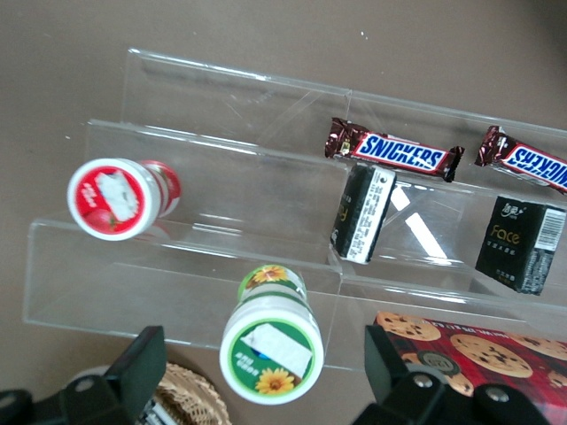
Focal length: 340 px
<question>Compare the depth of the red gum at (120, 199) and point (444, 181); which is closer to the camera?
Options: the red gum at (120, 199) | point (444, 181)</question>
<answer>the red gum at (120, 199)</answer>
<question>what is distance of the green gum at (270, 346) to the camera
Options: 13 inches | 7 inches | 2 inches | 4 inches</question>
<answer>7 inches</answer>
<question>depth from camera for point (439, 41)
Options: 7 inches | 69 inches | 15 inches | 32 inches</question>
<answer>15 inches</answer>
<question>How much distance lies between point (439, 41) and the red gum at (120, 199), point to point?
Options: 10 inches | 7 inches | 21 inches | 15 inches</question>
<answer>15 inches</answer>
